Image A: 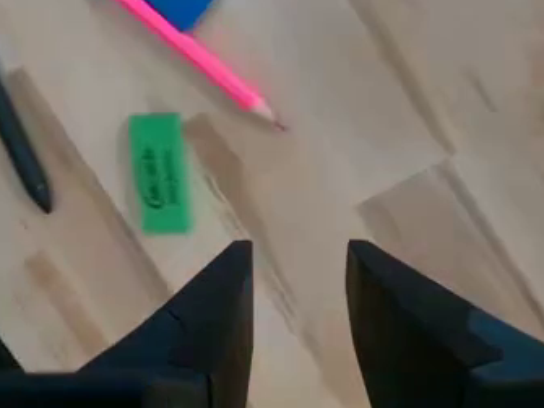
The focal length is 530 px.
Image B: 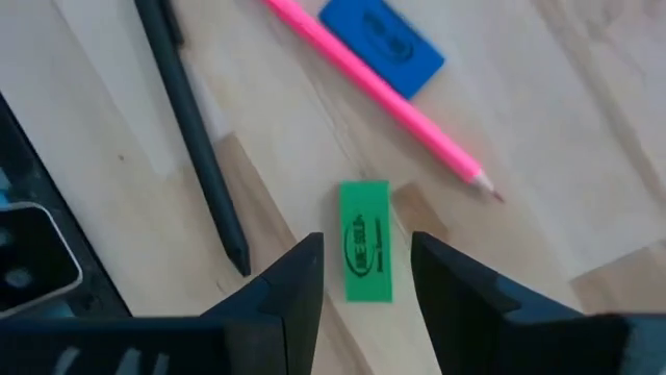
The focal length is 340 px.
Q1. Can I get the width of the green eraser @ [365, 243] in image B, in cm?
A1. My estimate is 2.0 centimeters.

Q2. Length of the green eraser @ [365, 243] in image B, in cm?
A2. I make the green eraser @ [365, 243] in image B about 4.9 centimeters.

